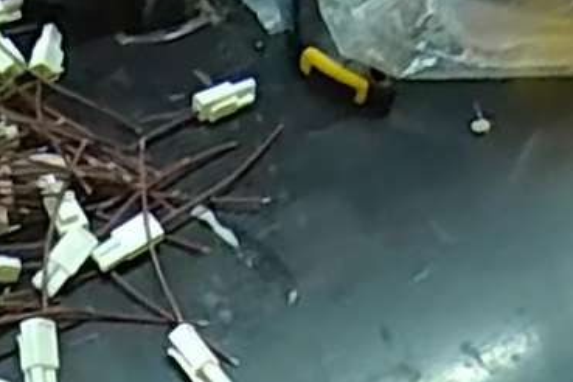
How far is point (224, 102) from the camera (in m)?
0.412
